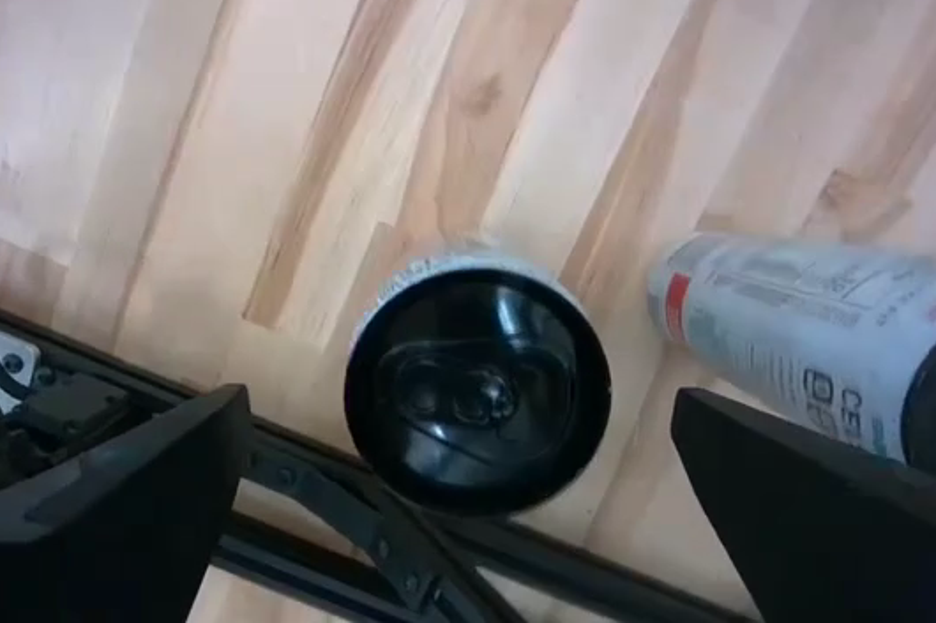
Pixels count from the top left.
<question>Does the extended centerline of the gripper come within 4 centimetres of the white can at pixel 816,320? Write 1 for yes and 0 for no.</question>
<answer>0</answer>
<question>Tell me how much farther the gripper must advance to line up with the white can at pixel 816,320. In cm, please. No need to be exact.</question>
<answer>4 centimetres</answer>
